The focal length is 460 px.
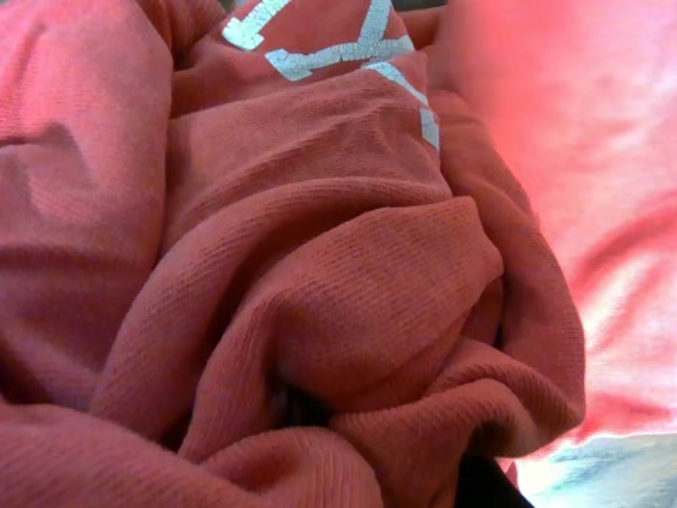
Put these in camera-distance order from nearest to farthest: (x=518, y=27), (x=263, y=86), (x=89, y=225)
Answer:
(x=89, y=225)
(x=263, y=86)
(x=518, y=27)

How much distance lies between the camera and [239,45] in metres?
0.140

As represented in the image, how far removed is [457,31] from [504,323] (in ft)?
0.451

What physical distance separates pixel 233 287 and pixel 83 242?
1.37 inches

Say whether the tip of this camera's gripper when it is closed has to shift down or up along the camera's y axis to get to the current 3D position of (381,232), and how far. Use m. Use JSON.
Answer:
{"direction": "up", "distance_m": 0.038}

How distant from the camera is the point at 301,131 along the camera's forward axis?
0.105 m

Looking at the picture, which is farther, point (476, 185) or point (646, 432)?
point (646, 432)

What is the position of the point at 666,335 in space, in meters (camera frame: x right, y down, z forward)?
(0.141, 0.035, 0.183)

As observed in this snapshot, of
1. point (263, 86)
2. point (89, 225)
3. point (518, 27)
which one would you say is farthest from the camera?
point (518, 27)

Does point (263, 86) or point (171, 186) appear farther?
point (263, 86)

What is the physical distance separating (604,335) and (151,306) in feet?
0.586

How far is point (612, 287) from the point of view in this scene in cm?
18.0

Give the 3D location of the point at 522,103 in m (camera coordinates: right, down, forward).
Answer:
(0.075, -0.062, 0.181)

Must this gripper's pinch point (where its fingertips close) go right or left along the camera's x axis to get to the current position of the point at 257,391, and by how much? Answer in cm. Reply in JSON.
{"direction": "left", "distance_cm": 2.2}

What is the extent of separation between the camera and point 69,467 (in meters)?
0.065

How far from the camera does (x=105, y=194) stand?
0.101 m

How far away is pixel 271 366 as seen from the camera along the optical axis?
0.261 ft

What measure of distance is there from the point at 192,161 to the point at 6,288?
4.4 centimetres

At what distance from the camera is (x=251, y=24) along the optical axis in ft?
0.463

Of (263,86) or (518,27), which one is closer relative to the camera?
(263,86)

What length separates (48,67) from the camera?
0.391 feet

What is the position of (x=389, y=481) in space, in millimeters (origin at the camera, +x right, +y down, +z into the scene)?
(8, 35, 70)

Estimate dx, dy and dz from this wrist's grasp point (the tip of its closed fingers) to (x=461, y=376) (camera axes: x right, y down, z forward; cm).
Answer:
(1.3, -1.2, -1.6)

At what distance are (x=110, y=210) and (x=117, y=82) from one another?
3.7 cm

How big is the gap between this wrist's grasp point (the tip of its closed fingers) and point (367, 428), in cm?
2.3

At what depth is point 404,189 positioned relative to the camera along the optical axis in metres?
0.090

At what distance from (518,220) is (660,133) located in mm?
120
